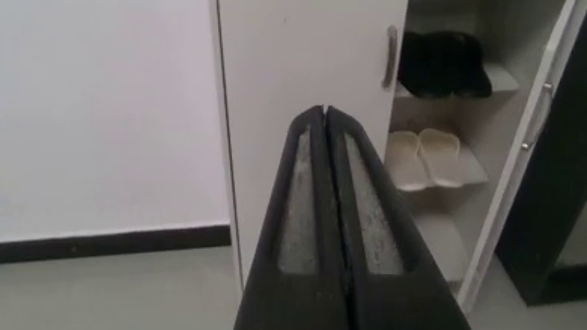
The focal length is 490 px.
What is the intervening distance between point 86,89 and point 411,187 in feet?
2.471

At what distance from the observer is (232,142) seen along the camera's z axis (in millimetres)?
830

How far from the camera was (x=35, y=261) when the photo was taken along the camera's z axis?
1396mm

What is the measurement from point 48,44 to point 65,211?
0.490 m

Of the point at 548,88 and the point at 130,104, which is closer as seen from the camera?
the point at 548,88

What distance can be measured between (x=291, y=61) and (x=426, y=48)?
0.379 m

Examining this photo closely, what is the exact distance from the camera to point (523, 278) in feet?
4.333

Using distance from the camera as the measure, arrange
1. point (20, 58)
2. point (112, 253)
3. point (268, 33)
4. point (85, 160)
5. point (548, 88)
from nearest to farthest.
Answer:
point (268, 33) < point (548, 88) < point (20, 58) < point (85, 160) < point (112, 253)

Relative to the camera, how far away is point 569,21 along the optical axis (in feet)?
2.591

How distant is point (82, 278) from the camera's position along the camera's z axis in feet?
4.487

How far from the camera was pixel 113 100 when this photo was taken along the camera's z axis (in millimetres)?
1125

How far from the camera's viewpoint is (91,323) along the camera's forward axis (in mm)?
1279

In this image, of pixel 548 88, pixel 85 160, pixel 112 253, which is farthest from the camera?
pixel 112 253

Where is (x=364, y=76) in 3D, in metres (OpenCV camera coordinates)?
(0.116, -0.145, 0.797)

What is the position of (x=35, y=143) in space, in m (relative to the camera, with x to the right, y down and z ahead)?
(-0.622, -0.052, 1.173)

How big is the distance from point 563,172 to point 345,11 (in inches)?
27.69

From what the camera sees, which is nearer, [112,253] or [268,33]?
[268,33]

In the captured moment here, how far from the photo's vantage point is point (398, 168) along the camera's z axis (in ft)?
3.641

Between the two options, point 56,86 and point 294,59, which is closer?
point 294,59

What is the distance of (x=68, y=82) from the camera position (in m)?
1.084

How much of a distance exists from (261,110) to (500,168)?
0.556 metres

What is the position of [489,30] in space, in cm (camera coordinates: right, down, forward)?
(42.4, -29.0, 105.9)

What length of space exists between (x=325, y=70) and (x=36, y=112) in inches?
28.70
